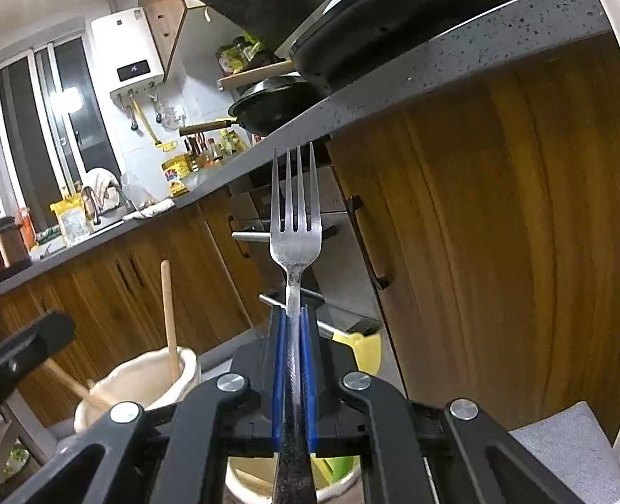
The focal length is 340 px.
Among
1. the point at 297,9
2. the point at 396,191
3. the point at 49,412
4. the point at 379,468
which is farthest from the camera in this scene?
the point at 49,412

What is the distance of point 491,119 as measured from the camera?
26.1 centimetres

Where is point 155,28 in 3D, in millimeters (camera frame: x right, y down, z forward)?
(-875, -1277, 1478)

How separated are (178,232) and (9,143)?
1.43 metres

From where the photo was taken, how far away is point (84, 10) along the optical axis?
55.64 inches

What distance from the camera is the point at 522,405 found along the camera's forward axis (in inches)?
14.14

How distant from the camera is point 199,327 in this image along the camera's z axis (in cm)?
146.9

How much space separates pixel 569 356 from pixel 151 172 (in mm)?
1976

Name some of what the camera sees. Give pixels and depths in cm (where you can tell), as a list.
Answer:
- metal fork (295, 226): 15.7 cm
- grey cloth (575, 446)
- stick (168, 320): 18.2 cm

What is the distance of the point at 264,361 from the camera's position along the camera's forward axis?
9.2cm

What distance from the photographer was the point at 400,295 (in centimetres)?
50.8

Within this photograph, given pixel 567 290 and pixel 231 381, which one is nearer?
pixel 231 381

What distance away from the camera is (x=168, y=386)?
18.6cm

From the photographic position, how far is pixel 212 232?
57.27 inches

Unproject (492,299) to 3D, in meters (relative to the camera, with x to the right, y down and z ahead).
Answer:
(0.215, 0.058, 0.353)

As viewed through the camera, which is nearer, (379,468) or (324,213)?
(379,468)

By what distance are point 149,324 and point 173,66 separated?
4.646 ft

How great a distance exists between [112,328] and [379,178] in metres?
1.33
